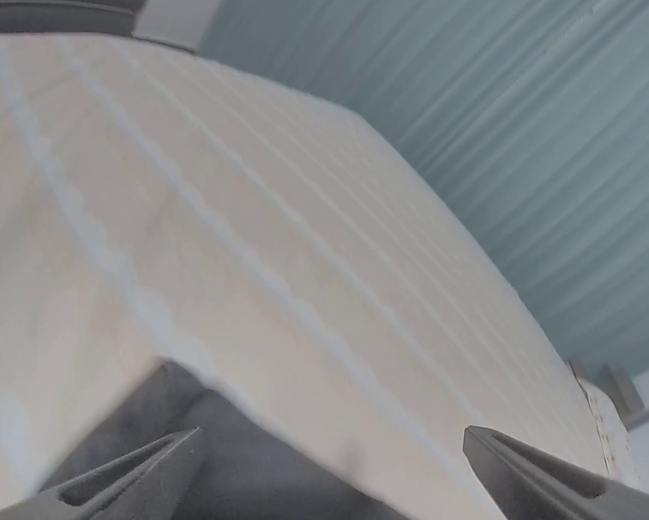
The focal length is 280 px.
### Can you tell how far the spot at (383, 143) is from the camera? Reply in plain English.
934 mm, roughly.

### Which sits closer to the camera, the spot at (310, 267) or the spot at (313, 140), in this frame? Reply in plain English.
That's the spot at (310, 267).

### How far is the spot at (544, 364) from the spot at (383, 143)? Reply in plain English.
That's roughly 837 mm.

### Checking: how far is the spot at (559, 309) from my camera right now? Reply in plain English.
I'd estimate 1151 mm.

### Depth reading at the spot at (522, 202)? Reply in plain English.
I'd estimate 1117 mm.

